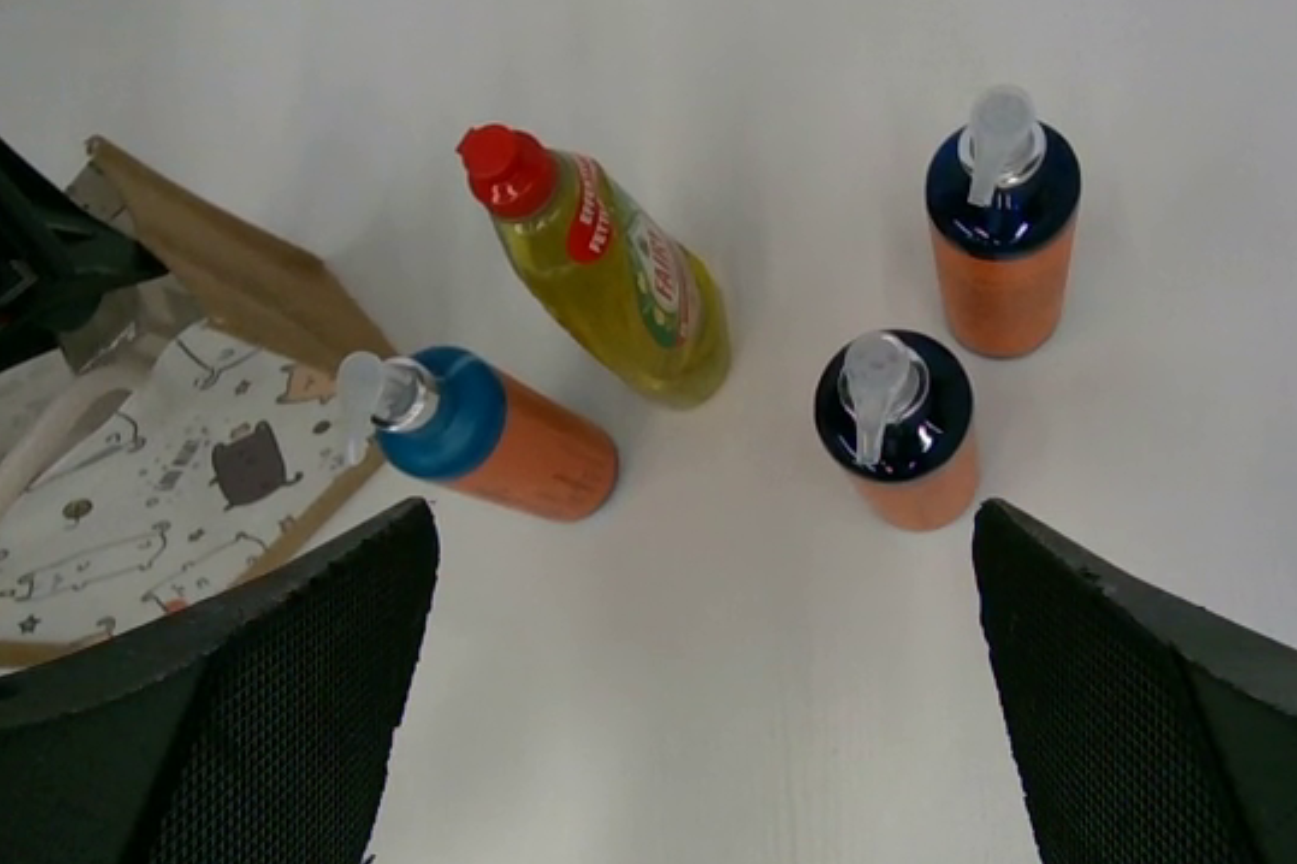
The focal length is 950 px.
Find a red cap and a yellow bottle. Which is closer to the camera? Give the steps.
Red cap: at (508, 164), depth ≈ 31.8 cm
Yellow bottle: at (624, 290), depth ≈ 38.1 cm
Compare the depths: 31.8 < 38.1
Answer: red cap
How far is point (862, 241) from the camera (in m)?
0.493
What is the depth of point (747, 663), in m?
0.451
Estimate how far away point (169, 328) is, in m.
0.396
